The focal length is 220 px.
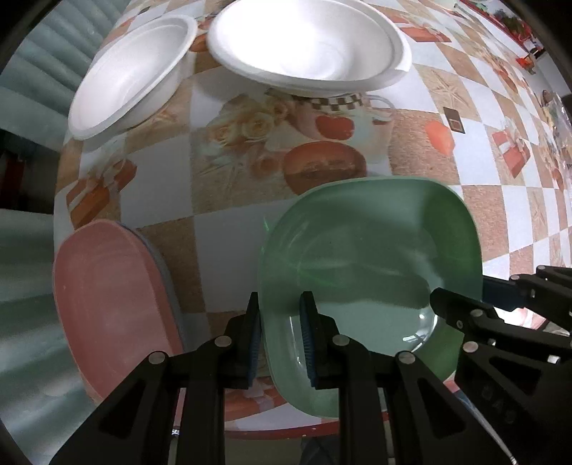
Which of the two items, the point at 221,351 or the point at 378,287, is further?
the point at 378,287

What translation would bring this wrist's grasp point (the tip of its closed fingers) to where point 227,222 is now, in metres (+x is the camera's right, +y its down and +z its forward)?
(-0.028, -0.046, -0.016)

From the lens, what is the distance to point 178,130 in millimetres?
110

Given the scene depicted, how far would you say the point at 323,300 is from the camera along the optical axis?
12.2 cm

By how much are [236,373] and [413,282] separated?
11.5cm

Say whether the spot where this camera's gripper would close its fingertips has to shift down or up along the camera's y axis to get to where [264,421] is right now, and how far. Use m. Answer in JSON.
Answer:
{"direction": "down", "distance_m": 0.095}

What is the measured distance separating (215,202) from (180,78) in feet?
0.33

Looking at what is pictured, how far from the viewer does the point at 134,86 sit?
0.11 m

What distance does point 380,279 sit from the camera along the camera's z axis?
0.12m

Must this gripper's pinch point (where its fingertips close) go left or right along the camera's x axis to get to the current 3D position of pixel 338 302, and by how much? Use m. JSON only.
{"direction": "right", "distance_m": 0.034}

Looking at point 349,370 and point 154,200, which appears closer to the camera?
point 349,370

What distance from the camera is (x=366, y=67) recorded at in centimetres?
10.2

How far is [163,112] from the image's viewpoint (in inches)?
4.37

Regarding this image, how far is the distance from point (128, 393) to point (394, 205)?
148 mm

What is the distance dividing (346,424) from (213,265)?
0.10 metres

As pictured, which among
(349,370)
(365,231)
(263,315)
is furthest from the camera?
(365,231)

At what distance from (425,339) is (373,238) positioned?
84mm

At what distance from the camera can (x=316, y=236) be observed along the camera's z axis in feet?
0.39

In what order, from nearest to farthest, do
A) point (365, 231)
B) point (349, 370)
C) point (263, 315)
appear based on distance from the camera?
point (349, 370)
point (263, 315)
point (365, 231)

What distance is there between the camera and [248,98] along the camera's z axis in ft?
0.36

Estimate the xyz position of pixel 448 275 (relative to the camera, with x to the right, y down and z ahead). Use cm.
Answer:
(11.2, 2.2, 11.5)

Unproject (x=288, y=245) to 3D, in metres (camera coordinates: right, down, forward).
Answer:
(0.004, 0.001, 0.115)

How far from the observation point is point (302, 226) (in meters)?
0.12

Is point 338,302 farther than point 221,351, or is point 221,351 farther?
point 338,302

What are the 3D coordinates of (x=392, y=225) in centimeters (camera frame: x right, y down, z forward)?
(6.6, -1.0, 11.9)

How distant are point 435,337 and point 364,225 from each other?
98 millimetres

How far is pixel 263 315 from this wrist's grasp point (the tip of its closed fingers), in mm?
31
